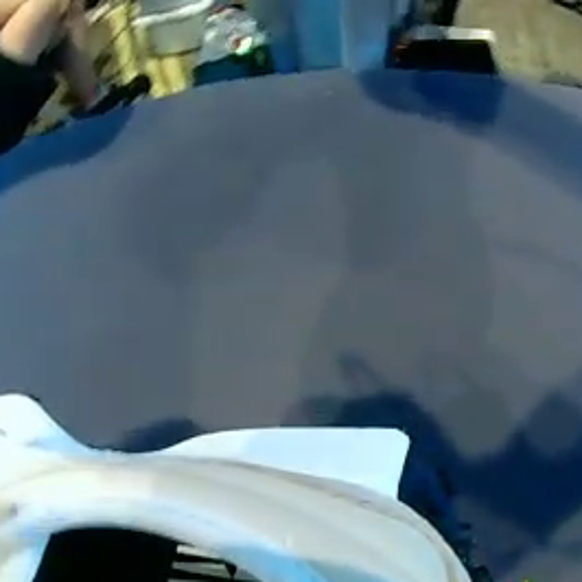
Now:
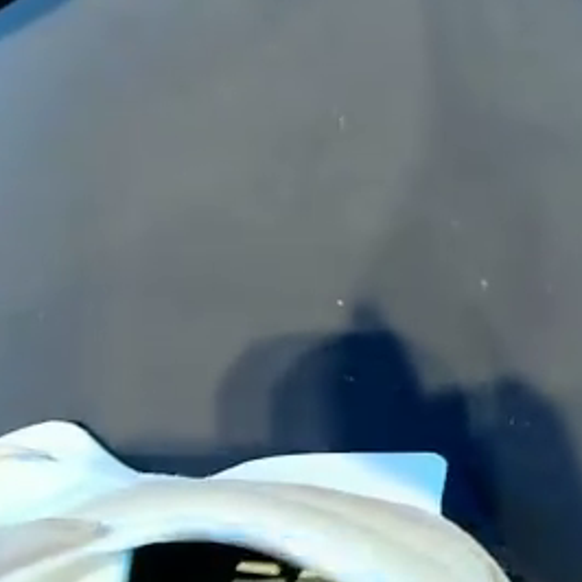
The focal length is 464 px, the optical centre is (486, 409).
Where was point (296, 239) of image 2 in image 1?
[286, 320]
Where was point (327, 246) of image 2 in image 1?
[300, 322]
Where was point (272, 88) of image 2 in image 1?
[263, 236]
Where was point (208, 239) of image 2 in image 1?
[244, 321]
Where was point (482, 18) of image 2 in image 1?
[372, 170]
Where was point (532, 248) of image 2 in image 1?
[396, 313]
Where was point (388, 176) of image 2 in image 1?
[325, 284]
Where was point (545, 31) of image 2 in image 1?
[409, 171]
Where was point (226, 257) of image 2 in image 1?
[254, 330]
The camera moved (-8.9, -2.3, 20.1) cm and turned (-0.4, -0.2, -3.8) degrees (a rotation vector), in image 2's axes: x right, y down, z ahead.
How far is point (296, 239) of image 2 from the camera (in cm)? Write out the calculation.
Match in image 1: (286, 320)
Lens distortion: too large to triangulate
Depth by eye ≈ 16.0 cm
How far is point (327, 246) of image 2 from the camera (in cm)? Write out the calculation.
Match in image 1: (300, 322)
Lens distortion: too large to triangulate
Depth by eye ≈ 16.3 cm
